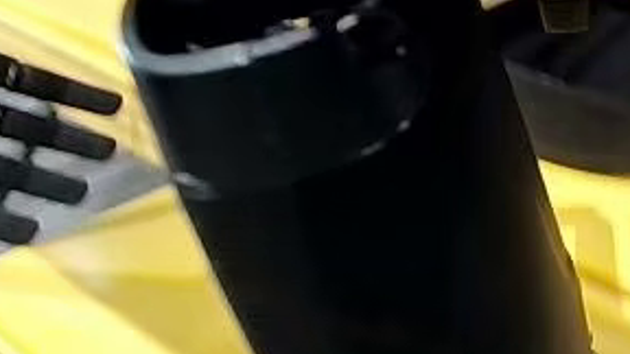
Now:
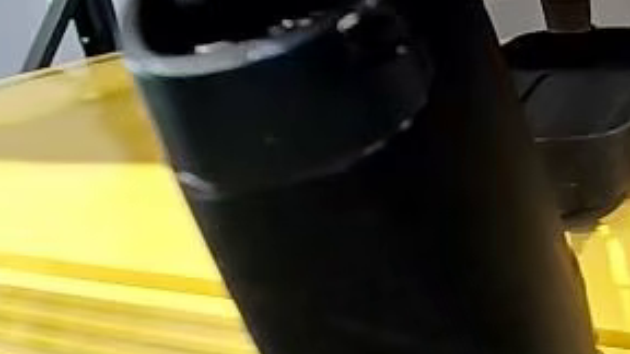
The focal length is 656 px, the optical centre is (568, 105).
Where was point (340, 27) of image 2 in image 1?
on the gripper
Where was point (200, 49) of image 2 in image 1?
on the gripper
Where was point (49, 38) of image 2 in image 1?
out of view
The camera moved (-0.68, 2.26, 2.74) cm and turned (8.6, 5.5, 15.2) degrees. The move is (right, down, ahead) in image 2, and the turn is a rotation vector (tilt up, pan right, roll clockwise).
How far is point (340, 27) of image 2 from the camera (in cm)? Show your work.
In image 1: it moves with the camera, so can't triangulate
Depth by eye ≈ 5.5 cm
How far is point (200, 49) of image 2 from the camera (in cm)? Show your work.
In image 1: it moves with the camera, so can't triangulate
Depth by eye ≈ 5.8 cm
